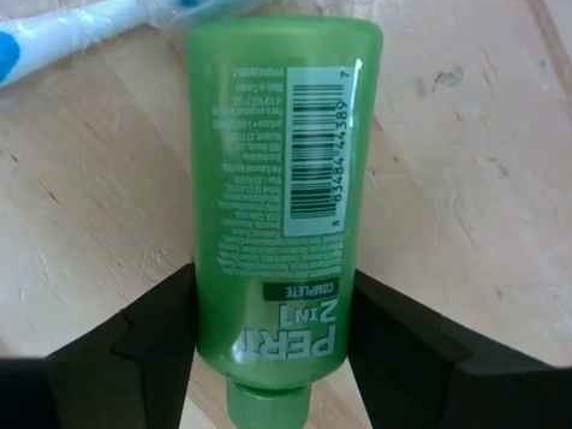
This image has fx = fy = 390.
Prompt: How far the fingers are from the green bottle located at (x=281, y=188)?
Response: Distance is 4.2 centimeters.

